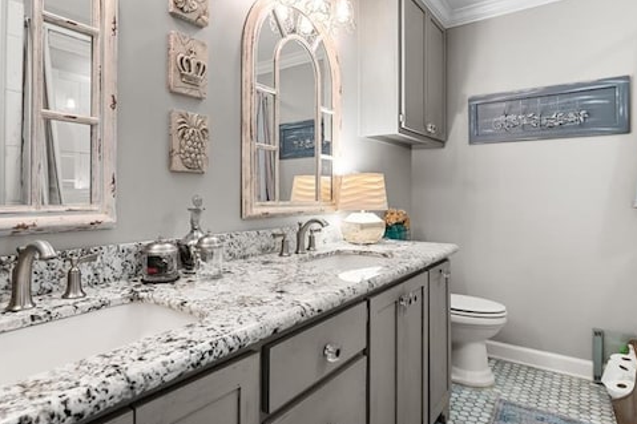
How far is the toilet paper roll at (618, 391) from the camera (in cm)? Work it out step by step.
Edges: (604, 387), (634, 384)
Actual span ≈ 15.1 cm
Span in pixels = √((634 - 604)² + (387 - 384)²) = 30 px
Focal length ≈ 400 px
Depth = focal length × actual span / span in pixels = 400 × 15.1 / 30 = 201.3 cm
